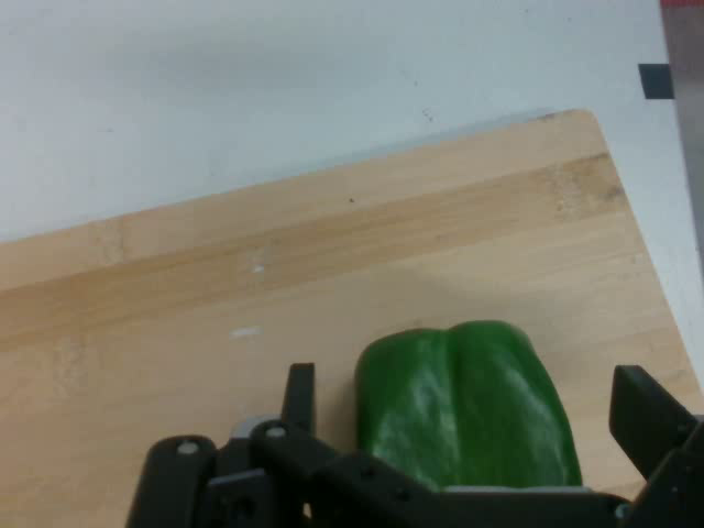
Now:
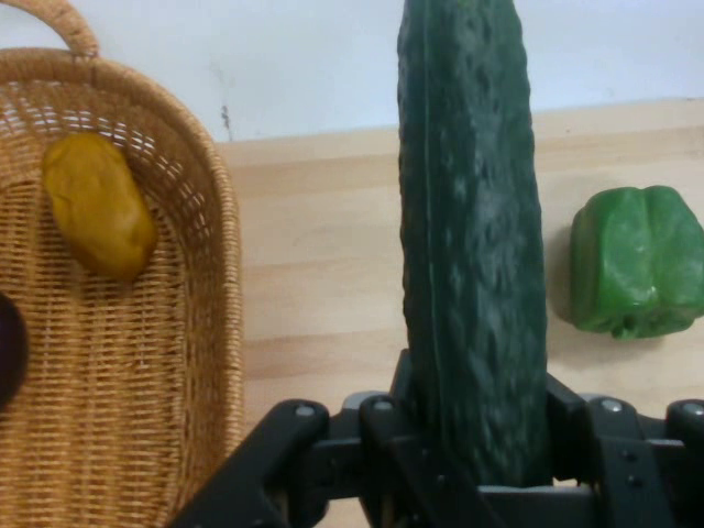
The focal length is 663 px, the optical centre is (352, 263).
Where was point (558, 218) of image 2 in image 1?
[341, 361]
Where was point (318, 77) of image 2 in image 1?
out of view
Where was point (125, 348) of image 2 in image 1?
out of view
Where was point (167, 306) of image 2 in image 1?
out of view
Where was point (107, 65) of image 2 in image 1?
out of view
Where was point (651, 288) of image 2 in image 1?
out of view
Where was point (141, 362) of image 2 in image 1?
out of view
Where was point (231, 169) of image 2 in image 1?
out of view
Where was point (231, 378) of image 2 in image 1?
out of view
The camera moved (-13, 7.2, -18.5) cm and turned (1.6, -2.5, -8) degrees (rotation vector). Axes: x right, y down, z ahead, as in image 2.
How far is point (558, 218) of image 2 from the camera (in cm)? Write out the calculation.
Same point in image 1: (341, 361)
Lens distortion: small
Corrected for the turn = (341, 361) rotated by (-1.6, 2.5, 8) degrees = (355, 379)
Disparity in x = 355 - 558 = -203 px
Pixels from centre = 355 - 352 = 3 px
Depth = (focal length * move right - pixels from centre * move ahead) / disparity = (663 * (-13) - 3 * (-18.5)) / (-203) = (-8619 - (-55.5)) / (-203) = -8563.5 / (-203) = 42.2 cm
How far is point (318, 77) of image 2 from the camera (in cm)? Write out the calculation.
Same point in image 1: out of view, so can't triangulate
Depth by eye ≈ 47.2 cm
